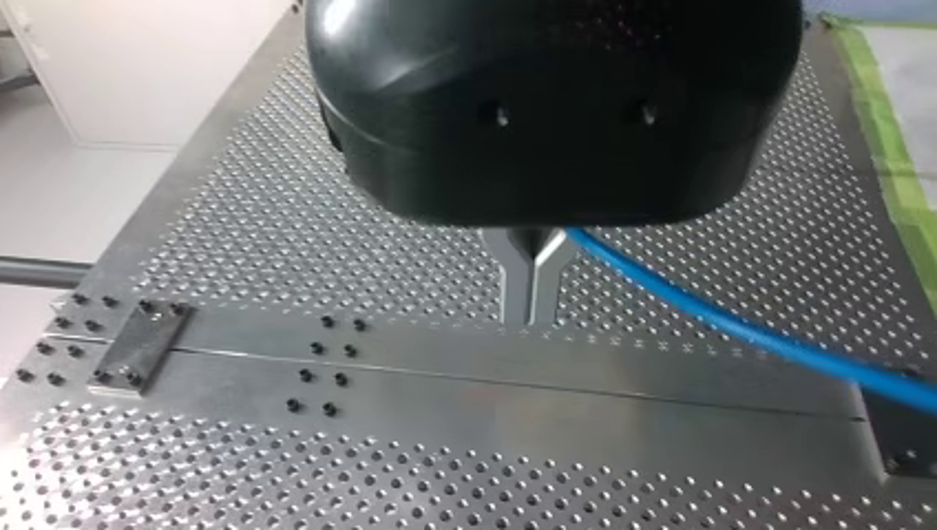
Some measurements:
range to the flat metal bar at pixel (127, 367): 571 mm
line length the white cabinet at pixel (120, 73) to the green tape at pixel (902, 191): 1854 mm
